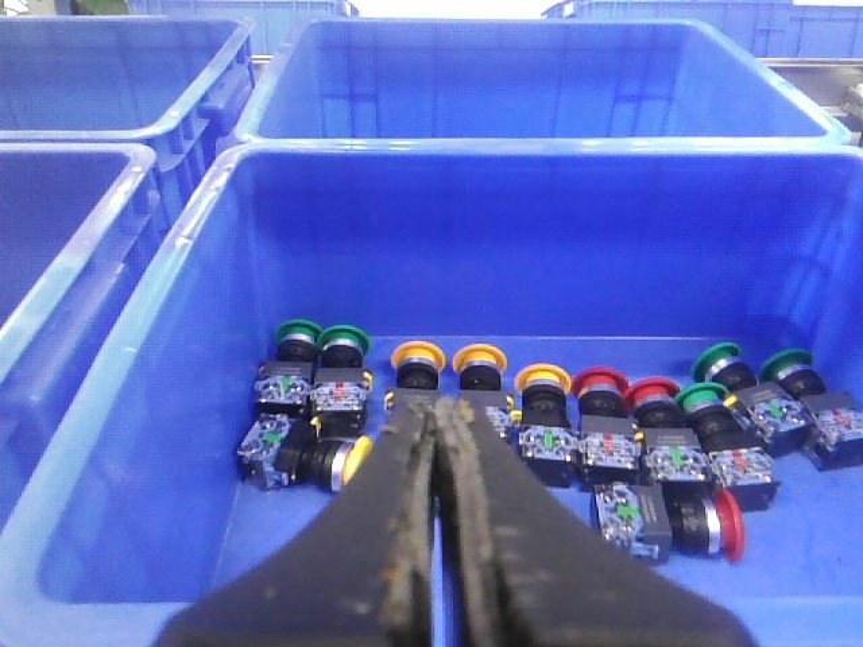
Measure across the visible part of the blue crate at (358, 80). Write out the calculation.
Real size ≈ 43.8 cm
Opposite edges: (261, 79), (785, 83)
Apparent size = √((785 - 261)² + (83 - 79)²) = 524 px
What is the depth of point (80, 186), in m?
0.437
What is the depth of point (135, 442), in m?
0.272
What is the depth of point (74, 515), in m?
0.223
